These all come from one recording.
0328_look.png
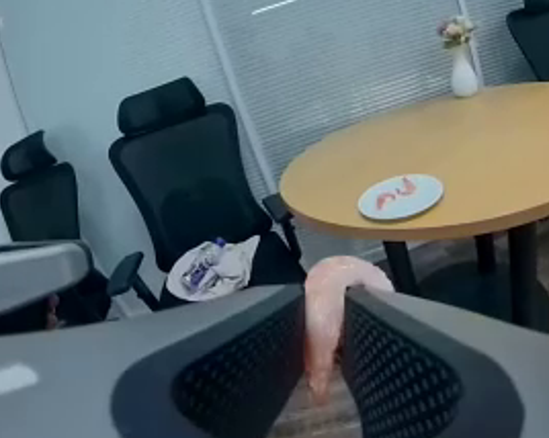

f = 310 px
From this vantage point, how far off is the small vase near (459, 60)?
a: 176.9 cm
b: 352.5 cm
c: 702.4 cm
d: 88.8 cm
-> d
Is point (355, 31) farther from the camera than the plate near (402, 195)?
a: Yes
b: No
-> a
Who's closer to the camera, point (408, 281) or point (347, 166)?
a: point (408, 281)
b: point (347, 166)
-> b
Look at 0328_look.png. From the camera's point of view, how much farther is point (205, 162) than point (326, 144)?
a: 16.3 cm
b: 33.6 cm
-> a
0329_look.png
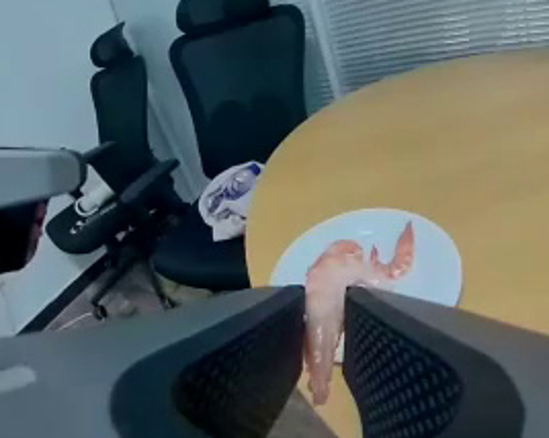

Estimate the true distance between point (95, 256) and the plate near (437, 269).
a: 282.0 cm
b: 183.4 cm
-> b
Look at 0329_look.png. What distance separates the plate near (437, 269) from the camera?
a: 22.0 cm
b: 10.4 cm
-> a
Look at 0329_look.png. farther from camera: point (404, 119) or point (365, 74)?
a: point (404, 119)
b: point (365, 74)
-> b
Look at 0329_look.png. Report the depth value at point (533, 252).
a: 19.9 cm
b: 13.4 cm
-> a
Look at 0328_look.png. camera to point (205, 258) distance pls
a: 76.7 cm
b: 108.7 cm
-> b
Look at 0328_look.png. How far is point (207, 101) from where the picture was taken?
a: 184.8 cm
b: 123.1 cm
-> b
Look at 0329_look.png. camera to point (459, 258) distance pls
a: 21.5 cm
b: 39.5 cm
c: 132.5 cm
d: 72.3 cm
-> a
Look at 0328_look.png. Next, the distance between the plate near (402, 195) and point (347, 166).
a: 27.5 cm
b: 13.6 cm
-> a
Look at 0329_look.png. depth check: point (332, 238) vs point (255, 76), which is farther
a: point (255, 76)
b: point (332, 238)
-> a
